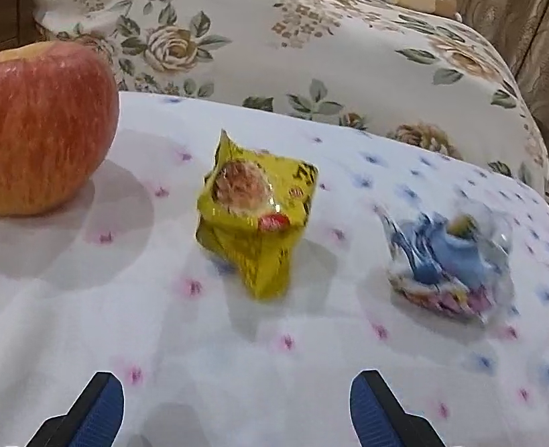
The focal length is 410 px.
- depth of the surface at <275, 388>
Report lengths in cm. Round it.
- Approx. 15 cm.
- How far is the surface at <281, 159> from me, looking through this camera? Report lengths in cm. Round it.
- Approx. 18 cm.
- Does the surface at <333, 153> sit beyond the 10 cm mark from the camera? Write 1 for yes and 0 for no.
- 1
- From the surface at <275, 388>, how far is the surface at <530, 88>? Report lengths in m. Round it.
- Approx. 2.01 m.
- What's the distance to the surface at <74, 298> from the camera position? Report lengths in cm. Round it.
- Approx. 15 cm.
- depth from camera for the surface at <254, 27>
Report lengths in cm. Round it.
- Approx. 85 cm.
